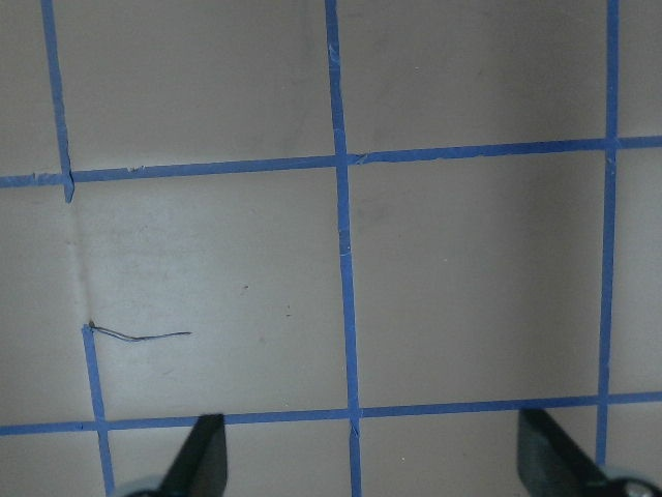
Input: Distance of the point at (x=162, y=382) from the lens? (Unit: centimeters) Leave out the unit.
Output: 45.8
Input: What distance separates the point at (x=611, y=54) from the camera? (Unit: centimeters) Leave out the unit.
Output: 41.2
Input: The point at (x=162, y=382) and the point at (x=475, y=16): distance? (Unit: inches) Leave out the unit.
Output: 17.2
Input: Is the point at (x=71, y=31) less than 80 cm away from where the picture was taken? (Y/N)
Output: Y
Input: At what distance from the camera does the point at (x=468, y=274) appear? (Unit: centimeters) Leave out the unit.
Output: 44.2
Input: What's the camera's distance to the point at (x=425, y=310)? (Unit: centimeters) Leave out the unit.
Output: 44.7
